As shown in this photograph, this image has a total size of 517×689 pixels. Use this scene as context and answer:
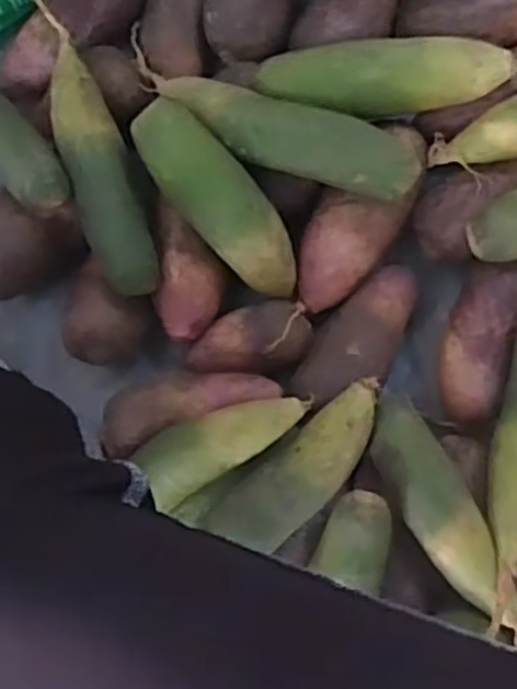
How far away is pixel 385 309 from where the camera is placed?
604mm

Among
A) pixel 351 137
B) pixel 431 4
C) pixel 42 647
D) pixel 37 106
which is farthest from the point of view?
pixel 37 106

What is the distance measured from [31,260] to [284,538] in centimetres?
31.1

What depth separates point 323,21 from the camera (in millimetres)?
617

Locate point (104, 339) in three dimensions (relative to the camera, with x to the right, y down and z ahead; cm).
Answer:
(-13.0, -0.4, 62.5)

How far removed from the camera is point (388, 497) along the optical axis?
0.563 meters

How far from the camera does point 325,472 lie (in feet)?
1.800

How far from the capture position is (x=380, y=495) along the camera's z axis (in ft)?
1.859

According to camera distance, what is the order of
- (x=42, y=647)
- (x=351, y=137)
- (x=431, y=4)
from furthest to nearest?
(x=431, y=4)
(x=351, y=137)
(x=42, y=647)

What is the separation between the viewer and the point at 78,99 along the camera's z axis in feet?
1.912

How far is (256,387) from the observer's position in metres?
0.605

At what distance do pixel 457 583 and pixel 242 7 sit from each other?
19.67 inches

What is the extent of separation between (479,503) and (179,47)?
18.26 inches

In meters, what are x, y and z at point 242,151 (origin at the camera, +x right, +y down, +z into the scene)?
(-0.012, -0.150, 0.574)

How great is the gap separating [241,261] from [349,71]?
168mm

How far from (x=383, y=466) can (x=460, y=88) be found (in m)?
0.301

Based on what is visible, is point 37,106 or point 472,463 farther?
point 37,106

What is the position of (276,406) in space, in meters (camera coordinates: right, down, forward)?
(0.014, 0.047, 0.550)

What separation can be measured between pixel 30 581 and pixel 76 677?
4.2 cm

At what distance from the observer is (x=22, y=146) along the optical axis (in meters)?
0.582

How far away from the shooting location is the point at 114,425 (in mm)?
613

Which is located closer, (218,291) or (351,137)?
(351,137)

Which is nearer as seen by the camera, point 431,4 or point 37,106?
point 431,4
